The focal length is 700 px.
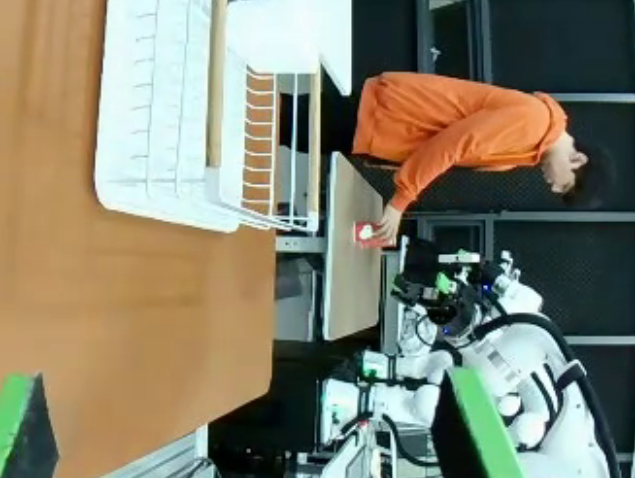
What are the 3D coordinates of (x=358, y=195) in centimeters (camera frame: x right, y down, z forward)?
(15.1, -15.9, 258.5)

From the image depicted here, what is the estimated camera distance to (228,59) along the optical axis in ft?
3.327

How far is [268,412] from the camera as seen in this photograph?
2208mm

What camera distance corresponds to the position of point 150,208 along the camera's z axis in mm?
776

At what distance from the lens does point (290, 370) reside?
220.5 centimetres

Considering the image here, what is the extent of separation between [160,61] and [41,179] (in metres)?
0.267

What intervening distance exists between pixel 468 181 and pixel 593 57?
1.382 meters

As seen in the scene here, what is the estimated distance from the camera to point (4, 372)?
0.528 m

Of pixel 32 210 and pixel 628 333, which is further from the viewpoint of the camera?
pixel 628 333

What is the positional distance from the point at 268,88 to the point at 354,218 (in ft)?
4.161

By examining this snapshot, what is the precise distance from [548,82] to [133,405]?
4.975 m

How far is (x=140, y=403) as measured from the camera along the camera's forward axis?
2.555 feet

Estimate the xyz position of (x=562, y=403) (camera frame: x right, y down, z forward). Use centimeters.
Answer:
(43.7, 29.2, 118.3)

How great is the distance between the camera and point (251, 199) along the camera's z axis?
1155 millimetres

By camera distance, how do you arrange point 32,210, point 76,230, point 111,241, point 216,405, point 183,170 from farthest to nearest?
point 216,405 → point 183,170 → point 111,241 → point 76,230 → point 32,210

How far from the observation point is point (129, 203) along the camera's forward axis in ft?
2.380

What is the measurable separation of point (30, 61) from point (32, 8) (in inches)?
1.83

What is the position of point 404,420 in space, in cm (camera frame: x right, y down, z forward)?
(28.8, 58.3, 221.3)

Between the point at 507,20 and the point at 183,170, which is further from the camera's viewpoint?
the point at 507,20

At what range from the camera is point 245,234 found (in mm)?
1139

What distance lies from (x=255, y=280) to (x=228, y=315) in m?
0.141

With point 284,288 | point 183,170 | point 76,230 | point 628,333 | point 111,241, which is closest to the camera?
point 76,230

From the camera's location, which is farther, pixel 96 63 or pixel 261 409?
pixel 261 409
